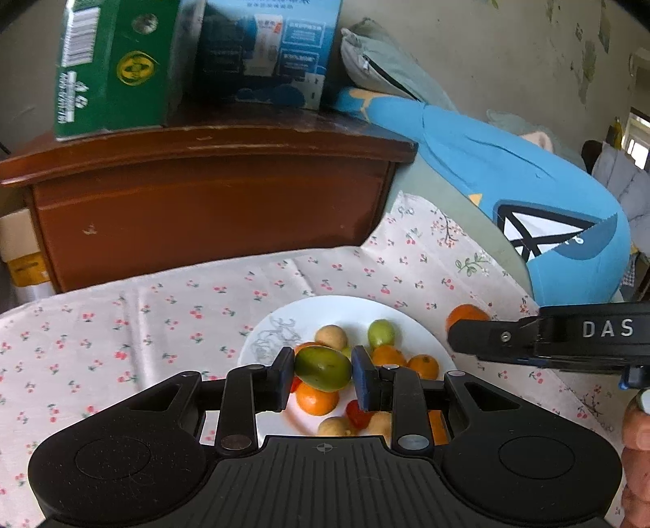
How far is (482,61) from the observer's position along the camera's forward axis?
0.733 m

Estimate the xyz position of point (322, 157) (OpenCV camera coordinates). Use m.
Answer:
(-0.003, -0.142, 0.330)

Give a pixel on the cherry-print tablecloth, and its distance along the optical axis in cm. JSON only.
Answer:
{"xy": [163, 317], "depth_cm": 27.1}

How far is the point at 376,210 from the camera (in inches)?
16.93

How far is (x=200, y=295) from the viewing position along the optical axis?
12.00 inches

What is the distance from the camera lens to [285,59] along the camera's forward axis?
407mm

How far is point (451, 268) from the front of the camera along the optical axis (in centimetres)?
34.6

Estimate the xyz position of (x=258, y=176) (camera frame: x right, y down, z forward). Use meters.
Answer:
(-0.072, -0.112, 0.309)

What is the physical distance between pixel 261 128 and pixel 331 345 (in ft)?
0.704

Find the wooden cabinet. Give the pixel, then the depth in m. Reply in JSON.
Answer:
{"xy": [211, 211], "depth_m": 0.308}

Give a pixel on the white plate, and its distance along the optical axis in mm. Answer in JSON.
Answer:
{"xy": [423, 337], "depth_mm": 306}

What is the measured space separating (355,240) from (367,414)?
0.282 m

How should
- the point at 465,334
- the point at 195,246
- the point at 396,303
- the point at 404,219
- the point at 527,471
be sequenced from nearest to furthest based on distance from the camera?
the point at 527,471 < the point at 465,334 < the point at 195,246 < the point at 396,303 < the point at 404,219

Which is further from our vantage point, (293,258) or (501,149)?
(293,258)

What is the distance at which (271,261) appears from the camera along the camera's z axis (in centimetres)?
37.0

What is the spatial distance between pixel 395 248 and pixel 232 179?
23.5cm

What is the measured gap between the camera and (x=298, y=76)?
1.399 ft

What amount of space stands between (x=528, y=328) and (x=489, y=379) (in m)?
0.234

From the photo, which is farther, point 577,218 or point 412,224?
point 412,224

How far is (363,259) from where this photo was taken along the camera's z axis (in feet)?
1.369

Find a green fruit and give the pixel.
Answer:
(323, 368)
